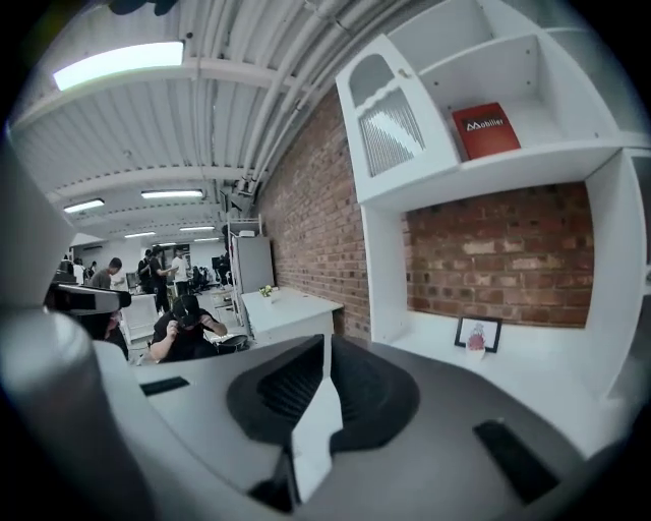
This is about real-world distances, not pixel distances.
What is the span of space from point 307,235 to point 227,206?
3201 millimetres

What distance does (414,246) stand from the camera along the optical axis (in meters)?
0.655

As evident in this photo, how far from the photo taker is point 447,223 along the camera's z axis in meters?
0.523

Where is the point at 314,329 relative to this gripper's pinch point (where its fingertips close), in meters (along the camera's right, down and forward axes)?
(-0.074, 0.425, 0.906)

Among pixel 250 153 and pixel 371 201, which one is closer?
pixel 371 201

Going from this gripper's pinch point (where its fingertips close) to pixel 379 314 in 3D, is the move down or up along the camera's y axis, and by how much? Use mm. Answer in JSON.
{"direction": "down", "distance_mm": 140}

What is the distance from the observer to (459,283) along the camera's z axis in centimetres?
50.4

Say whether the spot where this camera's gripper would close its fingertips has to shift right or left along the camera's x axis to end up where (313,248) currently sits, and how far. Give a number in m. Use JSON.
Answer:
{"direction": "left", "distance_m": 0.110}

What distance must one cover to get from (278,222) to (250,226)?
100.1 cm

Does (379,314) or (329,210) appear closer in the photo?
(379,314)

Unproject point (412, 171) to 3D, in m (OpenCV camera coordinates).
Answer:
(0.212, -0.219, 0.319)

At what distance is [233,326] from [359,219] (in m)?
2.940

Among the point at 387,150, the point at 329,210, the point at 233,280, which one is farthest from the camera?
the point at 233,280

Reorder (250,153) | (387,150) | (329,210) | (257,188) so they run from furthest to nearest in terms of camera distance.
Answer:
(257,188) > (250,153) > (329,210) > (387,150)

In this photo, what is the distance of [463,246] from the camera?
0.482 m

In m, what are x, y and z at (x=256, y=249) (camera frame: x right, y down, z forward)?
(-1.094, -0.165, 2.290)

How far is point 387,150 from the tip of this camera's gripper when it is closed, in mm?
483

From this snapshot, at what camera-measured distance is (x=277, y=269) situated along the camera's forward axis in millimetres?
2443

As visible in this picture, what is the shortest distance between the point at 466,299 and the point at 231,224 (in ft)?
10.589

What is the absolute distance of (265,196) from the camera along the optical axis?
2.698 metres

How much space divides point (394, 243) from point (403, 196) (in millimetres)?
200

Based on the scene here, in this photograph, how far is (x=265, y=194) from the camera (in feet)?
8.797

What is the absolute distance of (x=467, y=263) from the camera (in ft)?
1.553

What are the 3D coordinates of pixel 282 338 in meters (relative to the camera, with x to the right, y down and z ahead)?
(-0.272, 0.481, 0.869)

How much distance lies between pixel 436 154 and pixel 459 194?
23.3cm

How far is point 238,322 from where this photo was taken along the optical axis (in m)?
2.671

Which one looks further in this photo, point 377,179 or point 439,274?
point 439,274
